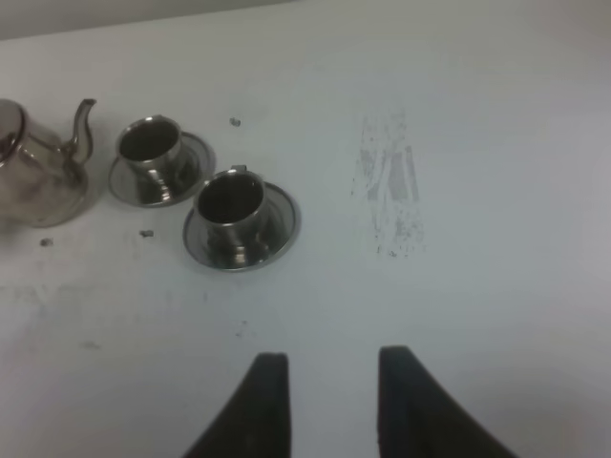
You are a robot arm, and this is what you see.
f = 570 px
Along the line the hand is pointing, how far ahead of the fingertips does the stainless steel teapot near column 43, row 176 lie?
Estimated 35.9 cm.
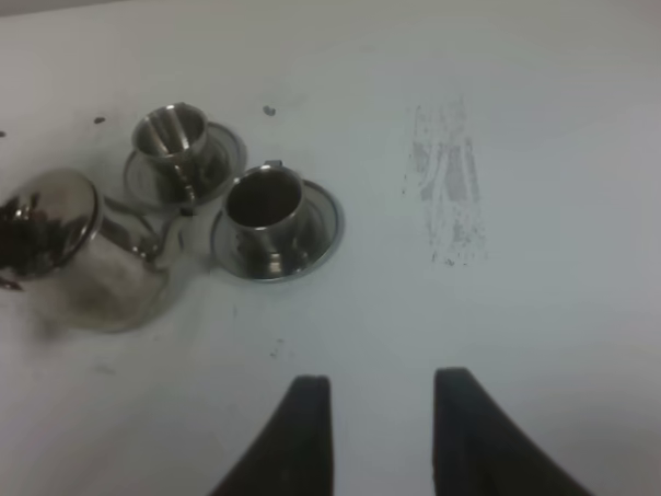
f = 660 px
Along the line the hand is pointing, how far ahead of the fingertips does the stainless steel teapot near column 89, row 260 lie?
Estimated 25.7 cm.
